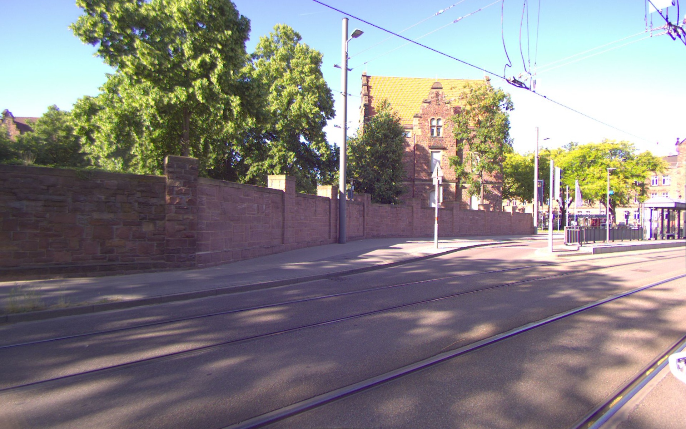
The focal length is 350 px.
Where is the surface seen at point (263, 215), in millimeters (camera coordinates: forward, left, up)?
(11882, 2761, 69)

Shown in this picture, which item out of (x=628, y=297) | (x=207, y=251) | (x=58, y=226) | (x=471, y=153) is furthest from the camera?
(x=471, y=153)

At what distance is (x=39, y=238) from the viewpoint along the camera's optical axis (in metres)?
7.47

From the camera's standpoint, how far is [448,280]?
871 centimetres

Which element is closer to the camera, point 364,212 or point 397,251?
point 397,251

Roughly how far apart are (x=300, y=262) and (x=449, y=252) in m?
7.96

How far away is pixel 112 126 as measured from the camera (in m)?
14.4

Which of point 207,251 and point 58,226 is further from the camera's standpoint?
point 207,251

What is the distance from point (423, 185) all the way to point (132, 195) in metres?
38.1

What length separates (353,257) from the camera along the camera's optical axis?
1166 centimetres

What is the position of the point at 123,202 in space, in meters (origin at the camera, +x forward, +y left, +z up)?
(8.31, 5.24, 0.33)

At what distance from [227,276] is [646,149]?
58621 mm

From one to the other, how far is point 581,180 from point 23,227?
189 feet

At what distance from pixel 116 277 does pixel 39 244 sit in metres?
1.70

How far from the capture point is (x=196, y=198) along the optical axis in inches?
362

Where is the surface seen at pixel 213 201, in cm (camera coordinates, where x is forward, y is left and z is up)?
(974, 365, 43)

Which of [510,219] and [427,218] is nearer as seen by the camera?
[427,218]

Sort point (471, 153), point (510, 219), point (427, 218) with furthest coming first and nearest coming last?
point (471, 153), point (510, 219), point (427, 218)

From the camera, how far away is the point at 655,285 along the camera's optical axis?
8.24 m

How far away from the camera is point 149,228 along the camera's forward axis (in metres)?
8.61

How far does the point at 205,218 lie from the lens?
9460 mm

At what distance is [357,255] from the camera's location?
12.1 metres

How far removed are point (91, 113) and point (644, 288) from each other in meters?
20.4
